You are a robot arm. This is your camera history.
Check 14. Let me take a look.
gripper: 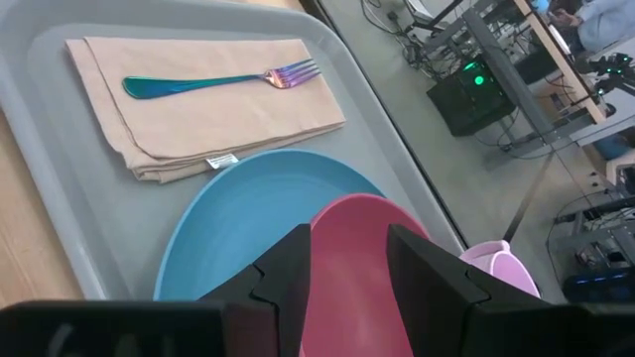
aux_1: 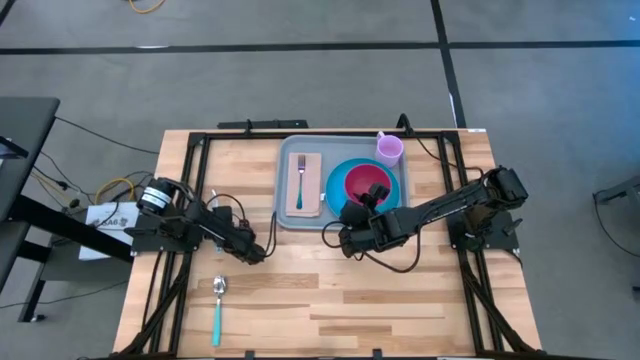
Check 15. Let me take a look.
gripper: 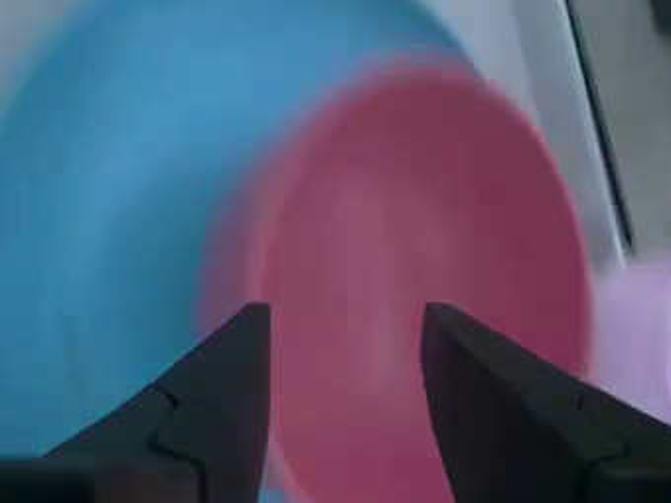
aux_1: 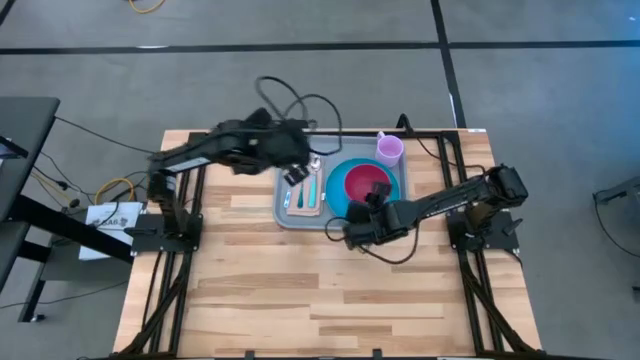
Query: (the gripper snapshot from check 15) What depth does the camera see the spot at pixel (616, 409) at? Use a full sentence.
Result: The spot at pixel (616, 409) sits 2.9 inches from the camera.
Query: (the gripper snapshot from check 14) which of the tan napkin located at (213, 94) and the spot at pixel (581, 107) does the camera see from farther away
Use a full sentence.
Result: Ranking the tan napkin located at (213, 94) and the spot at pixel (581, 107) by depth, the farther comes out as the spot at pixel (581, 107).
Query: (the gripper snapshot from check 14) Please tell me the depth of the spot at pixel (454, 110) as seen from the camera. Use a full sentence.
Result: From the lens, the spot at pixel (454, 110) is about 106.3 inches away.
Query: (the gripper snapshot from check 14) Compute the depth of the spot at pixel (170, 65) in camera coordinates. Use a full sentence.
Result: The spot at pixel (170, 65) has a depth from the camera of 10.4 inches.
